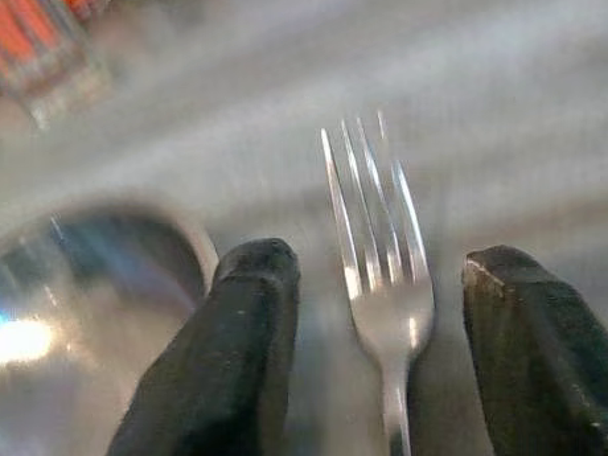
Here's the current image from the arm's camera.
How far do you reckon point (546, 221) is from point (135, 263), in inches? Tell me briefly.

Going straight from point (546, 221) to point (135, 263) covers 4.2 inches.

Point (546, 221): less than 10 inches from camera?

yes

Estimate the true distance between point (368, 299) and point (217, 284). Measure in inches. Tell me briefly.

Between point (368, 299) and point (217, 284), the distance is 1.9 inches.

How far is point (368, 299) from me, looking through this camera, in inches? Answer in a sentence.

Seen from the camera, point (368, 299) lies at a depth of 4.8 inches.

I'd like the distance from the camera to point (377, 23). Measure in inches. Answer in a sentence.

Seen from the camera, point (377, 23) lies at a depth of 8.7 inches.

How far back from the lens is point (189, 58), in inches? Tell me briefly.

The distance from the camera to point (189, 58) is 11.2 inches.

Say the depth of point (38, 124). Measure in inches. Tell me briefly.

The scene depth at point (38, 124) is 12.1 inches.

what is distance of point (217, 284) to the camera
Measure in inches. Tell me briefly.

The range from the camera to point (217, 284) is 3.2 inches.

